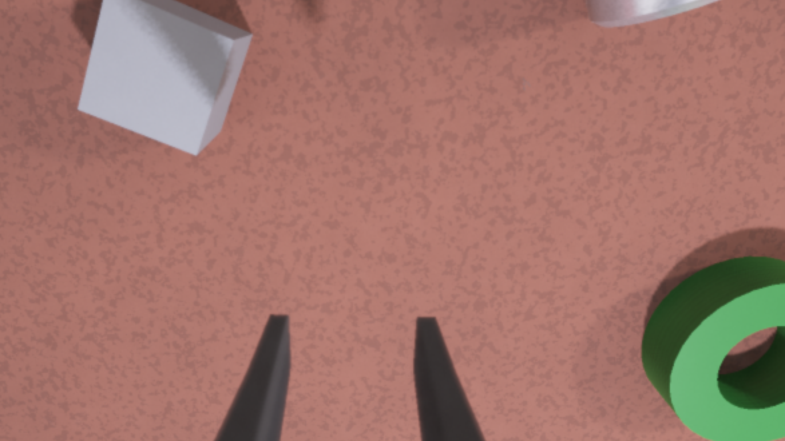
How much should the hand move in the plane normal to the approach direction to point right at the cube at [163, 70]?
(a) left: 4.4 cm, down: 3.8 cm
(b) right: 4.4 cm, down: 3.8 cm
(c) left: 4.4 cm, up: 3.8 cm
(d) right: 4.4 cm, up: 3.8 cm
Answer: c
How far forward of the tool tip is the roll of tape at [702, 342], along the tool axis?
(a) 6.4 cm
(b) 12.2 cm
(c) 23.3 cm
(d) 44.5 cm
Answer: a
How much distance separates the camera from the cube at [163, 70]?
(a) 13.0 cm
(b) 7.0 cm
Answer: a
What is the current distance between the fingertips and the surface at [197, 126]?
(a) 7.0 cm
(b) 10.2 cm
Answer: a
Would the surface at [585, 72] remain out ahead of the end effector after it moves 20 cm forward?
(a) No
(b) Yes
Answer: a
Lining up with the roll of tape at [702, 342] — what's the left/right and up/down move for the gripper?
(a) left: 10.8 cm, down: 4.5 cm
(b) right: 10.8 cm, up: 4.5 cm
(c) right: 10.8 cm, down: 4.5 cm
(d) left: 10.8 cm, up: 4.5 cm
Answer: c
how far in front of the tool tip is the surface at [392, 251], along the approach
(a) 5.3 cm
(b) 8.2 cm
(c) 12.6 cm
(d) 19.5 cm
Answer: b
Looking down from my wrist, is the surface at [585, 72] off to my left?
(a) Yes
(b) No
Answer: b
